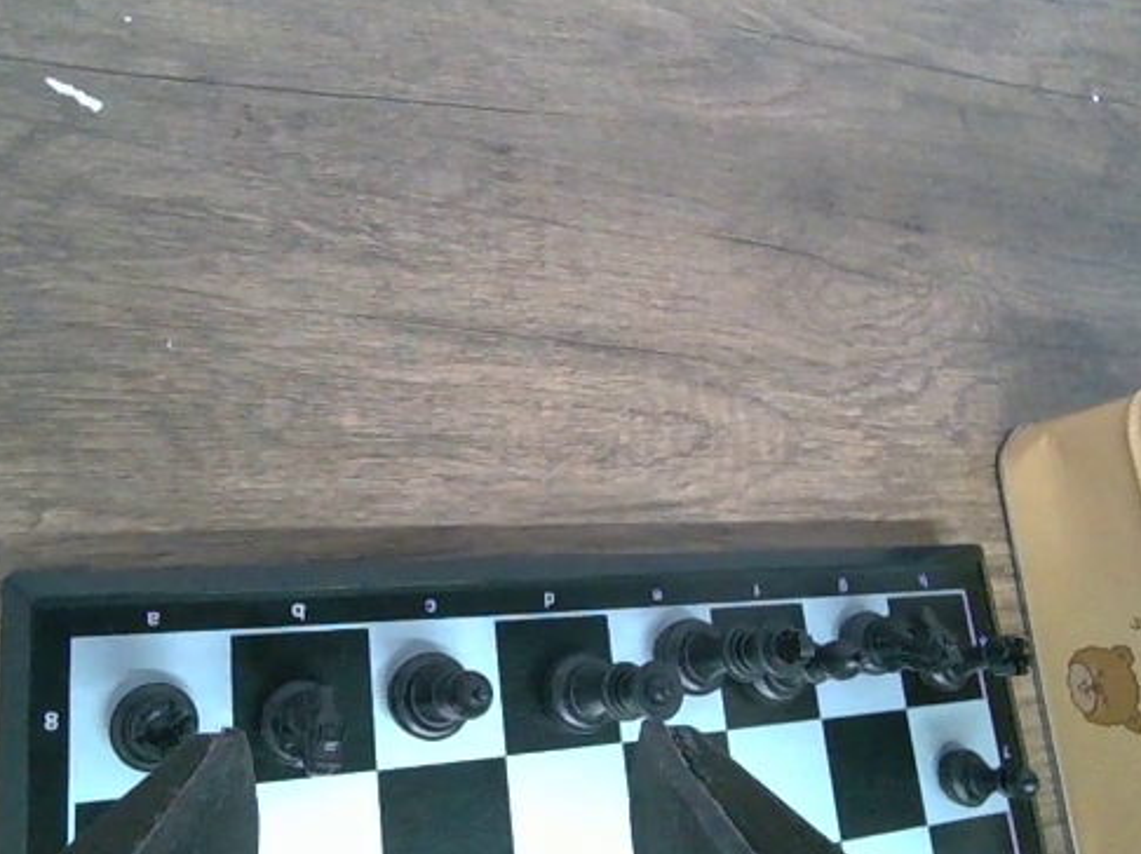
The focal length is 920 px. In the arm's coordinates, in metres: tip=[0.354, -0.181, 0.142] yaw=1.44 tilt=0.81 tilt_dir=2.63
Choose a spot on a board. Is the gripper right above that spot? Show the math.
Board: pixel (470, 850)
Spot straight below the gripper: (261, 760)
Error right in the picture ≈ 0.050 m
Error up in the picture ≈ -0.021 m
Picture right, in the arm's axes = (cos(yaw), sin(yaw)) = (cos(1.44), sin(1.44)) = (0.130, 0.991)
Picture up, in the arm's axes = (-sin(yaw), cos(yaw)) = (-0.991, 0.130)
Move = error right · picture right + error up · picture up = 0.050 · (0.130, 0.991) + (-0.021) · (-0.991, 0.130) = (0.027, 0.047) m
Goal = tip + move = (0.354, -0.181) + (0.027, 0.047) = (0.381, -0.134) m
Distance to move = √(0.027² + 0.047²) = 0.054 m
Lined up (within 0.02 m)? 0.054 ≥ 0.02, so no
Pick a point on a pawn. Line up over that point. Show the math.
Pawn: pixel (966, 780)
Spot straight below the gripper: (261, 760)
Error right in the picture ≈ 0.199 m
Error up in the picture ≈ -0.010 m
Picture right, in the arm's axes = (cos(yaw), sin(yaw)) = (cos(1.44), sin(1.44)) = (0.130, 0.991)
Picture up, in the arm's axes = (-sin(yaw), cos(yaw)) = (-0.991, 0.130)
Move = error right · picture right + error up · picture up = 0.199 · (0.130, 0.991) + (-0.010) · (-0.991, 0.130) = (0.036, 0.196) m
Goal = tip + move = (0.354, -0.181) + (0.036, 0.196) = (0.390, 0.015) m
Distance to move = √(0.036² + 0.196²) = 0.199 m
Lined up before the move (within 0.02 m)? 0.199 ≥ 0.02, so no
